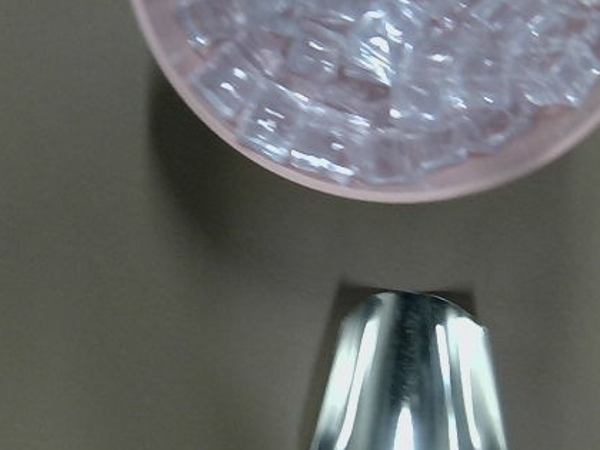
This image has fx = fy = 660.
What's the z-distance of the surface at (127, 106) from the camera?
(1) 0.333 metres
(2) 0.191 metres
(1) 0.333 metres

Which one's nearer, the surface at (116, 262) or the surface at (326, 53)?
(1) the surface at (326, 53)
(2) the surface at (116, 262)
(1) the surface at (326, 53)

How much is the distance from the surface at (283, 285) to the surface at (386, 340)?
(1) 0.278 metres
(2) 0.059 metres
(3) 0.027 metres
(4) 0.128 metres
(2) 0.059 metres

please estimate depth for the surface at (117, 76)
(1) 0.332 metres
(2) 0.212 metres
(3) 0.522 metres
(1) 0.332 metres

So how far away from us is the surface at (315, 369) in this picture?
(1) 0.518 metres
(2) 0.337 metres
(2) 0.337 metres

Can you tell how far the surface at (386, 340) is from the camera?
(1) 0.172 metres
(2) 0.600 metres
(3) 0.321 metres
(3) 0.321 metres

